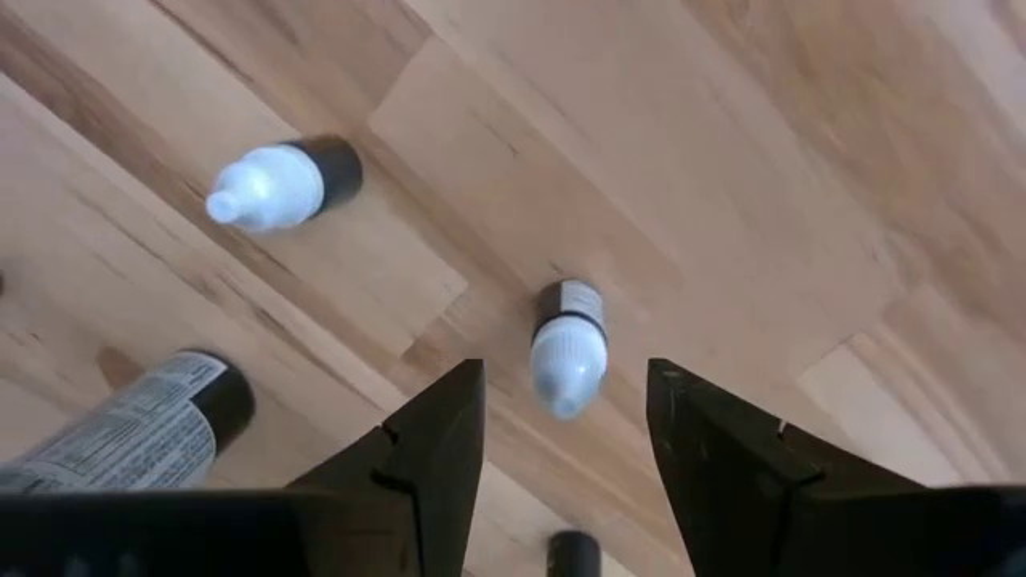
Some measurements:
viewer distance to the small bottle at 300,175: 11 cm
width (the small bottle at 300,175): 2 cm
